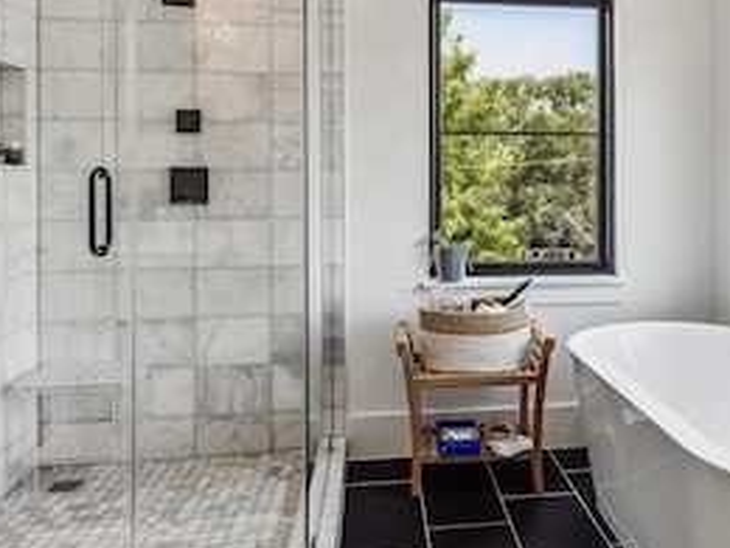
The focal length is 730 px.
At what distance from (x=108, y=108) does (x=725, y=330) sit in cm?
240

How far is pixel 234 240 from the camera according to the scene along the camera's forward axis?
106 inches

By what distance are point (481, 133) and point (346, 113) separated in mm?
613

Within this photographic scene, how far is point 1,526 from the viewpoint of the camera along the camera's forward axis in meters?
2.67

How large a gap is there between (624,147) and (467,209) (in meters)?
0.77

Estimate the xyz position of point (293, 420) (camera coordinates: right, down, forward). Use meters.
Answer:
(-0.23, 0.51, 2.84)

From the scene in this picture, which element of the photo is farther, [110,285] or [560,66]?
[560,66]

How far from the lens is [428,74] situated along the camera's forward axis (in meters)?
3.10

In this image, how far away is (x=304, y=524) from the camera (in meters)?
2.41

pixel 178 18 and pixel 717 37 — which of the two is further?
pixel 717 37

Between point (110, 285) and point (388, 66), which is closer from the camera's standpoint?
point (110, 285)

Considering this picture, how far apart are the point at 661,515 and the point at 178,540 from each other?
1.44m

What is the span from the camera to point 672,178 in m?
3.13

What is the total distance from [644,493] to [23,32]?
2.53 meters

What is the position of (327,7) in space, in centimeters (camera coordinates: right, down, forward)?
(-15, -114, 301)

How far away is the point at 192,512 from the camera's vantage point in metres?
2.63

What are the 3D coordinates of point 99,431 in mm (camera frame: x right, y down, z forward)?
(-853, 497, 2720)

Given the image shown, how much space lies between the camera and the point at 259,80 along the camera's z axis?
2.63 m

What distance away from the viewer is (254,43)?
104 inches

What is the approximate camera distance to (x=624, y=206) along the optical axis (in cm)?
315

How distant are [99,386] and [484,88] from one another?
191 cm
